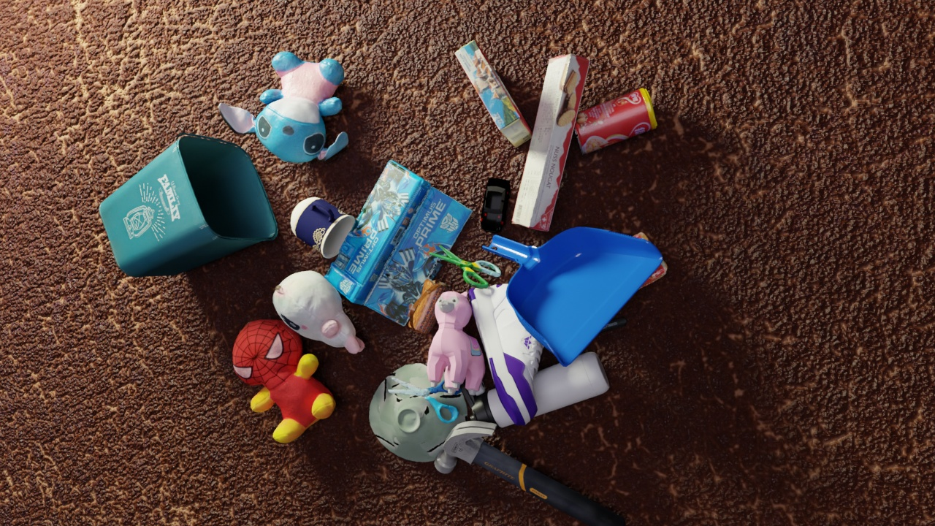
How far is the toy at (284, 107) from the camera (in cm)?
118.1
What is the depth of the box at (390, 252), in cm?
115.2
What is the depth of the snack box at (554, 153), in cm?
106.8
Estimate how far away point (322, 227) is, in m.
1.117
